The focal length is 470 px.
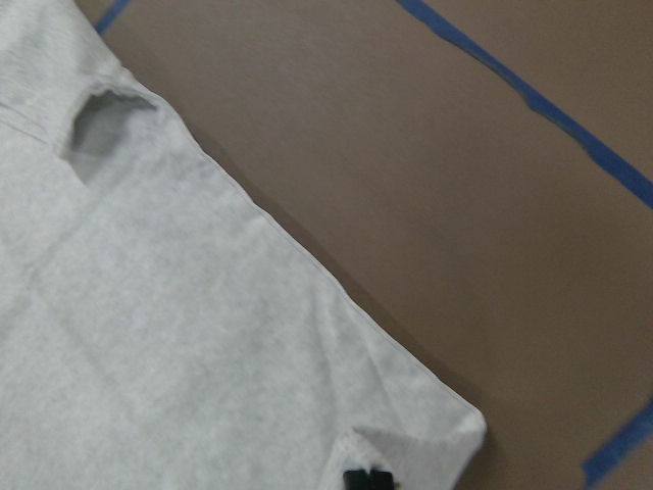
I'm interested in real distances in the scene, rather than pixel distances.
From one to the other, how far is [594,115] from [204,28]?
24.1cm

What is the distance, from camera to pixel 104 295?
29.0cm

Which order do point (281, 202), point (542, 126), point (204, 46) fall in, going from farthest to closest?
point (204, 46) > point (281, 202) > point (542, 126)

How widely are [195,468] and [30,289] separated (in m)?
0.163

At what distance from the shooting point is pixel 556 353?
236 mm

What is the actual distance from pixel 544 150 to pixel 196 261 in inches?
8.04

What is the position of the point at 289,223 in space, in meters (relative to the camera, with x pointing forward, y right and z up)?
(0.278, -0.023, 0.012)

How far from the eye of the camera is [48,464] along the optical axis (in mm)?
281

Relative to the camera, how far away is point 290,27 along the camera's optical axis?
0.294 meters

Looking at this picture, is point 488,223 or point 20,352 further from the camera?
point 20,352

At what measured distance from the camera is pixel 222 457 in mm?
248

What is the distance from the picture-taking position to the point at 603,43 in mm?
249

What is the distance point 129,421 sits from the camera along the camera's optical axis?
0.884 feet

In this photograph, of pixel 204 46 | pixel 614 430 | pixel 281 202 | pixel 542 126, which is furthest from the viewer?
pixel 204 46

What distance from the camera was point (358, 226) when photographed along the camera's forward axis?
0.268 m

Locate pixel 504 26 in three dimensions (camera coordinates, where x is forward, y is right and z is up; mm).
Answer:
(263, 98, 121)

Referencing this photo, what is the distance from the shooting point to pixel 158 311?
280 mm

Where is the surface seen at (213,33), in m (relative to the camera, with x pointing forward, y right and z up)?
(0.307, -0.074, 0.137)

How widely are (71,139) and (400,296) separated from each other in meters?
0.243

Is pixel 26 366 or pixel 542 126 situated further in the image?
pixel 26 366

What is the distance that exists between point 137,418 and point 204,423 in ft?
0.142

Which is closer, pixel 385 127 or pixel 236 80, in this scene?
pixel 385 127

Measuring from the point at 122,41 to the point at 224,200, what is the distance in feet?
0.468
